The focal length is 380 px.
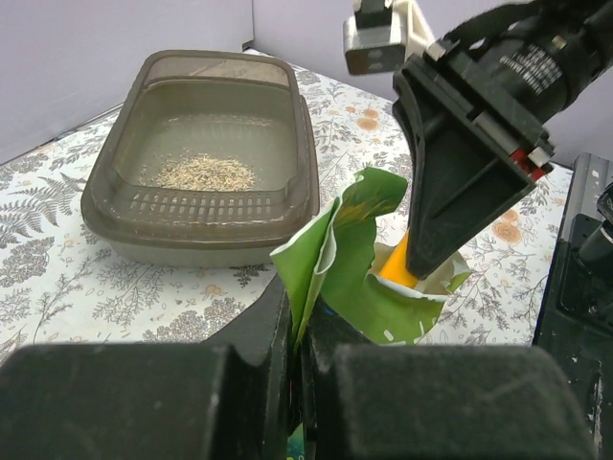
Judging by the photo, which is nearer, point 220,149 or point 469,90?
point 469,90

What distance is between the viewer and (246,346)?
76mm

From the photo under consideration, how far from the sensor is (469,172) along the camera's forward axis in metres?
0.213

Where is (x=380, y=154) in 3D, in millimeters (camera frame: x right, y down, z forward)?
(136, -131, 623)

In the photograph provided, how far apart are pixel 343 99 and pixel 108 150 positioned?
0.472m

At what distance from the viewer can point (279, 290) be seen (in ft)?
0.389

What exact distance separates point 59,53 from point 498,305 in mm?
706

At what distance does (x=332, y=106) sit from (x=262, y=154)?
0.696 feet

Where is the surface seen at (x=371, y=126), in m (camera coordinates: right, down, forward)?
(0.131, -0.195, 0.681)

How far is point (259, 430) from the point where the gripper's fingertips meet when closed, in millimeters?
95

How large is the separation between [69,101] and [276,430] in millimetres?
703

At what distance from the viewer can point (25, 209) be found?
0.479 metres

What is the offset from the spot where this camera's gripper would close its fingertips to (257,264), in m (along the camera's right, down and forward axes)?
(-0.047, 0.019, 0.289)

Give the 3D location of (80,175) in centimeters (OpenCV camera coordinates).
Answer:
(-31.0, -8.2, 53.0)

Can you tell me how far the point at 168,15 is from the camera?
68.9 centimetres

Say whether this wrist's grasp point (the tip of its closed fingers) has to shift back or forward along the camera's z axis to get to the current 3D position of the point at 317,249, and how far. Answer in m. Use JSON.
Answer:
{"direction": "back", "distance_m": 0.055}

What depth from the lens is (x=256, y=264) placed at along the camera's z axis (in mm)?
437

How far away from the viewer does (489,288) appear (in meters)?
0.453

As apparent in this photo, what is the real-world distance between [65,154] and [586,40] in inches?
24.43

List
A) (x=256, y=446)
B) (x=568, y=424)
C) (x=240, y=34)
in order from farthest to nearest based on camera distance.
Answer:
(x=240, y=34) > (x=256, y=446) > (x=568, y=424)

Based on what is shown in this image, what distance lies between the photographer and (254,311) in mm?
100

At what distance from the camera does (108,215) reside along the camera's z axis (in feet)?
1.221

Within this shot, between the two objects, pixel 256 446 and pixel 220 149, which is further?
pixel 220 149

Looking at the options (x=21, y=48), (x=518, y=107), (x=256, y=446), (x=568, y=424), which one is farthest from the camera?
(x=21, y=48)

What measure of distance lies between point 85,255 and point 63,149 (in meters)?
0.230

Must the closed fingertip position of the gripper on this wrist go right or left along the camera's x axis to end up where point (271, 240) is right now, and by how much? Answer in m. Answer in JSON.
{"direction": "left", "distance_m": 0.027}

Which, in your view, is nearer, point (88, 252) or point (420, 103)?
point (420, 103)
